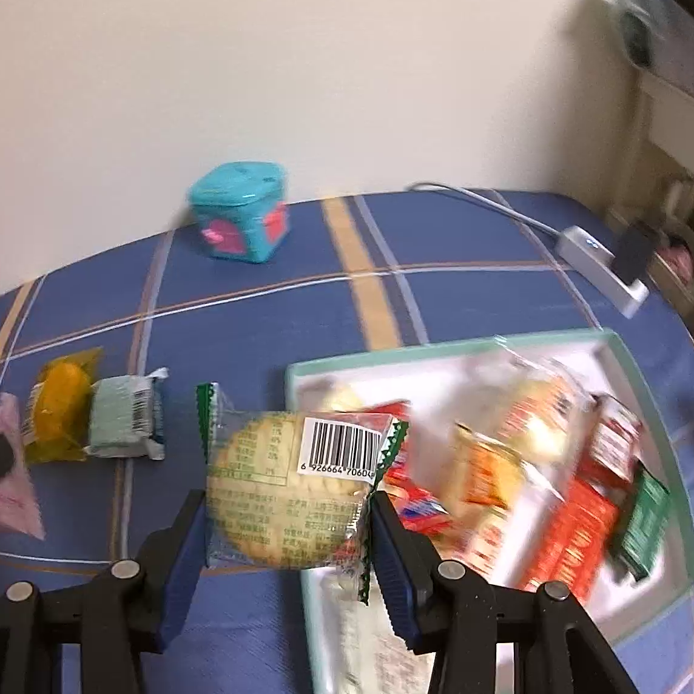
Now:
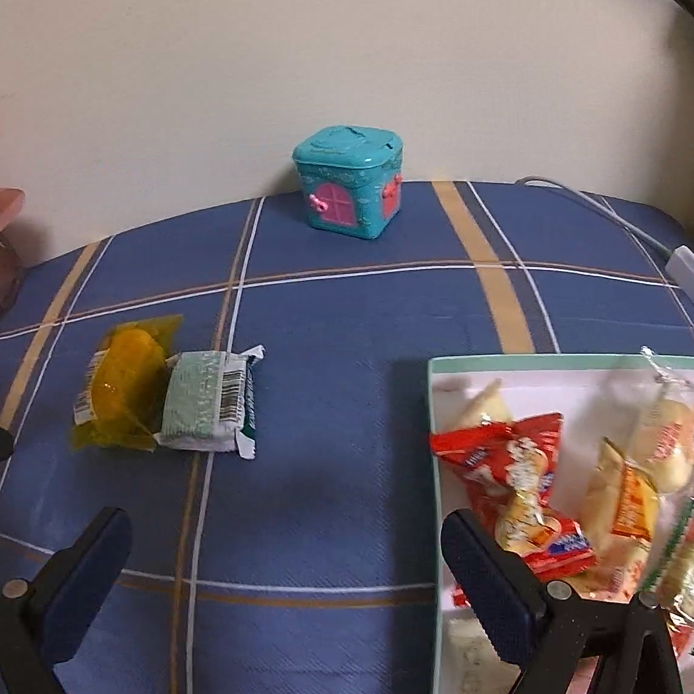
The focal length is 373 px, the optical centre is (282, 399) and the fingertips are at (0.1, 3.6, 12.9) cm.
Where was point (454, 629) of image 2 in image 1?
[331, 585]
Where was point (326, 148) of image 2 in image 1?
[214, 188]
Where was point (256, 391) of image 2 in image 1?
[163, 405]
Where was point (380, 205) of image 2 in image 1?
[264, 232]
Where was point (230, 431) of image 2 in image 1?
[140, 439]
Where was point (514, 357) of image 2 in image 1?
[375, 354]
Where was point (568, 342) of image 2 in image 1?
[437, 334]
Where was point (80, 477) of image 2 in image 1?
[30, 489]
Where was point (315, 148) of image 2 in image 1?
[205, 190]
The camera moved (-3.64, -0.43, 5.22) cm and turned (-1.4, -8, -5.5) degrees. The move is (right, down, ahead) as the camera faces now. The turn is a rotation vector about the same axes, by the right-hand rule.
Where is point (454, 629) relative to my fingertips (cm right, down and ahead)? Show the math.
Match in image 1: (331, 585)
Lens distortion: too large to triangulate
Depth ≈ 13.9 cm
Right of the camera ≈ 8.2 cm
Down from the camera ≈ 10.9 cm
Offset = (right, down, depth) − fingertips = (8.2, 10.9, 13.9) − (0.1, 3.6, 12.9) = (8.1, 7.3, 1.0) cm
If I closed now, would that point be between the fingertips? no
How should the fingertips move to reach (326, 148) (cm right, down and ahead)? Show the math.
Match in image 1: (214, 188)
Lens distortion: too large to triangulate
Depth ≈ 24.9 cm
Right of the camera ≈ 3.5 cm
Down from the camera ≈ -20.2 cm
Offset = (right, down, depth) − fingertips = (3.5, -20.2, 24.9) − (0.1, 3.6, 12.9) = (3.4, -23.8, 12.0) cm
If I closed now, would that point be between the fingertips? no
